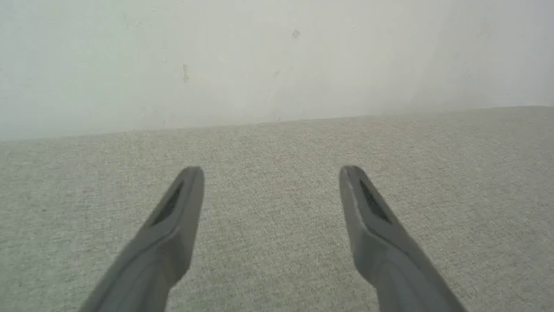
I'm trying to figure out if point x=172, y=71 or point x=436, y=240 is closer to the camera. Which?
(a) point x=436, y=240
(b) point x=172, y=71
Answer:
(a) point x=436, y=240
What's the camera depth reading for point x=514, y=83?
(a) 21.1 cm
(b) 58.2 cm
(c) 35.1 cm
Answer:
(b) 58.2 cm
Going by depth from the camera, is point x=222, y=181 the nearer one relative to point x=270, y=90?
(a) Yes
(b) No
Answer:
(a) Yes
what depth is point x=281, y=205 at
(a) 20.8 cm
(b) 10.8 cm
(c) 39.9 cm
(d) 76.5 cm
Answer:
(a) 20.8 cm
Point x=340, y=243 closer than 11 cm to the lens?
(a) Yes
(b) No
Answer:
(b) No
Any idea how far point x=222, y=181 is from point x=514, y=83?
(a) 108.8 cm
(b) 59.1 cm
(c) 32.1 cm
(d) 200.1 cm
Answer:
(b) 59.1 cm
